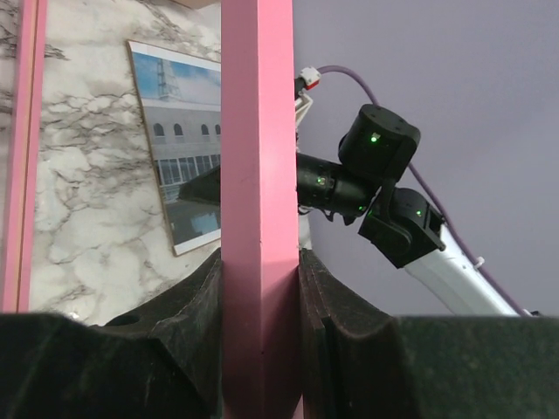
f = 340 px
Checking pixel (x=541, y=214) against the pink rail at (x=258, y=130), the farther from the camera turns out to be pixel (x=541, y=214).
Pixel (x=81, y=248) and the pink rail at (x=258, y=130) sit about 352 mm from each other.
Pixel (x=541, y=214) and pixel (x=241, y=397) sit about 745 mm from each other.
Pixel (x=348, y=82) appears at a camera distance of 811 mm.
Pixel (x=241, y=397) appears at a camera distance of 112 mm.
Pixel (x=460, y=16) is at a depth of 684 mm.
